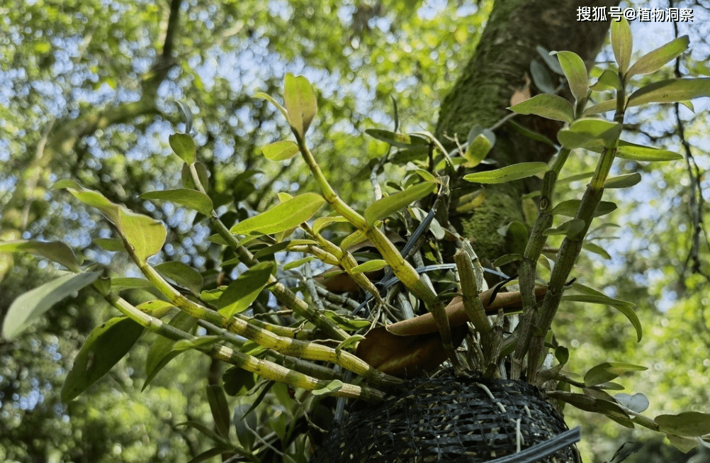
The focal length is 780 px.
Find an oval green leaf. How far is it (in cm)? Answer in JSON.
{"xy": [282, 215], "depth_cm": 45.3}
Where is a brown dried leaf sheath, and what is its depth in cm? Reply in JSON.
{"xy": [425, 337], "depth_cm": 54.2}
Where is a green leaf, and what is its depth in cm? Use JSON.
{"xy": [126, 222], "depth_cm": 42.8}
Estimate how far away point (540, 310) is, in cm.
53.1
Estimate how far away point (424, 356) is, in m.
0.537
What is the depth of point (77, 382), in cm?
49.6
